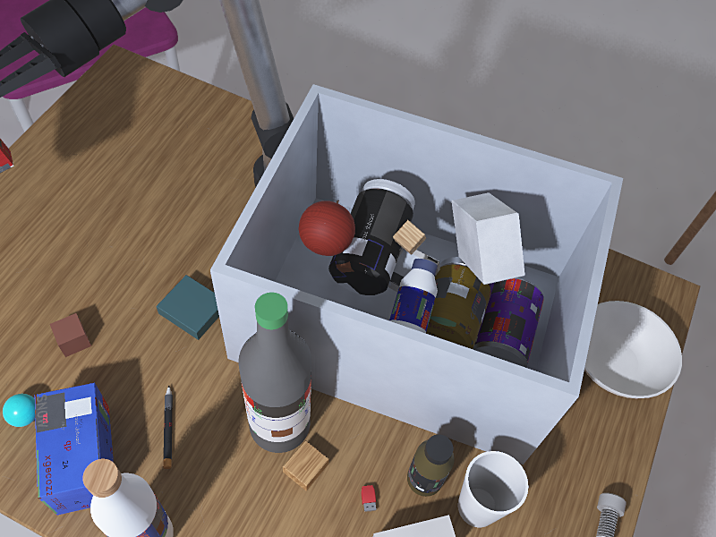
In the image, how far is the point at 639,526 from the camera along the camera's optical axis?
1.705 metres

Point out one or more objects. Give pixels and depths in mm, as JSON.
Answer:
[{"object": "cup", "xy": [491, 489], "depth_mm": 886}, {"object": "can", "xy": [510, 320], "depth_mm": 942}, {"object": "pen", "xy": [167, 430], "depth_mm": 908}, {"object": "jar", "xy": [373, 238], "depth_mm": 895}]

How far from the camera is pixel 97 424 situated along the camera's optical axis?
32.98 inches

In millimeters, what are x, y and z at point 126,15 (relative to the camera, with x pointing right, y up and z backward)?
(-275, 301, -882)

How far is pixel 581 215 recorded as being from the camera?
0.952 metres

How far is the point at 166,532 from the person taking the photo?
2.665 ft

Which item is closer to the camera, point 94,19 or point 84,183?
point 94,19

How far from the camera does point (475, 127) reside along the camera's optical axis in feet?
7.662

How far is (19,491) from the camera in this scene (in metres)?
0.867

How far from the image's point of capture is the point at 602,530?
2.839 ft

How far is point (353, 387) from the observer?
2.981 feet

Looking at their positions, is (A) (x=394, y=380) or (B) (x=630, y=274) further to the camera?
(B) (x=630, y=274)

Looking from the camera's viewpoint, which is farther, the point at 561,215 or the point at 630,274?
the point at 630,274

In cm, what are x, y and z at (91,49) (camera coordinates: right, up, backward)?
(-30.8, 25.3, -85.8)

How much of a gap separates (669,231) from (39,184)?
68.67 inches

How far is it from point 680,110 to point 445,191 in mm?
1760

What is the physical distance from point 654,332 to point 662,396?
85 millimetres

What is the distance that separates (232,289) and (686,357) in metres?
1.529
